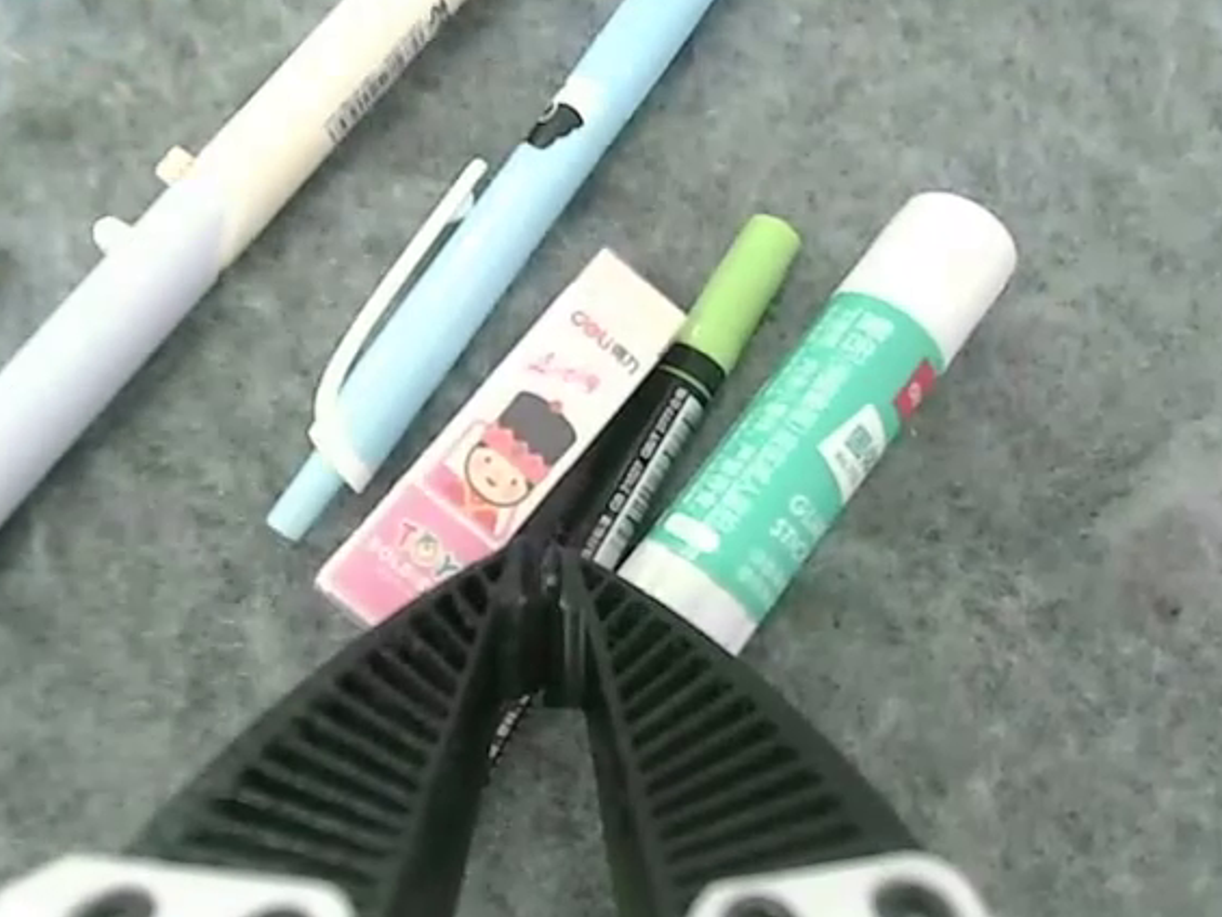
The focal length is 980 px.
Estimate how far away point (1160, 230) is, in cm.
16.6
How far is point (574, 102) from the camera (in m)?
0.142
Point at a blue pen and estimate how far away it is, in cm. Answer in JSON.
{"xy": [500, 232], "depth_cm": 13.7}
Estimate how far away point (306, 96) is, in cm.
13.7
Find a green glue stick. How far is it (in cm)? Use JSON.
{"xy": [736, 535], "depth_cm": 12.7}
